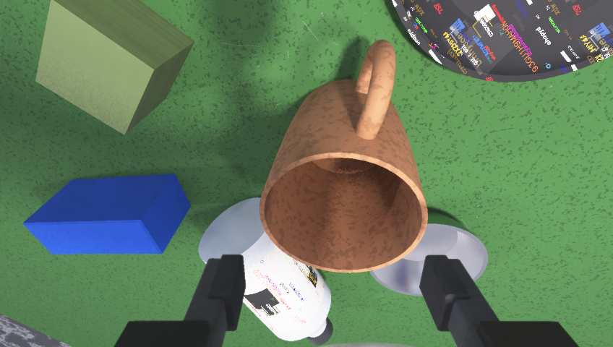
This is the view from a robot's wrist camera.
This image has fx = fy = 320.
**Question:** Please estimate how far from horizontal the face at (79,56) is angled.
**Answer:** 0 deg

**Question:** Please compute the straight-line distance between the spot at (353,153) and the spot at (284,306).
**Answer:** 182mm

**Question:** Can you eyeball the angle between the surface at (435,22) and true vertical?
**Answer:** 62 deg

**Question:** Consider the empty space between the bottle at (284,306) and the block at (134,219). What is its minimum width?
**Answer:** 24mm

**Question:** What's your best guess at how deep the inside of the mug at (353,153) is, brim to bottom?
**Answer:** 86mm

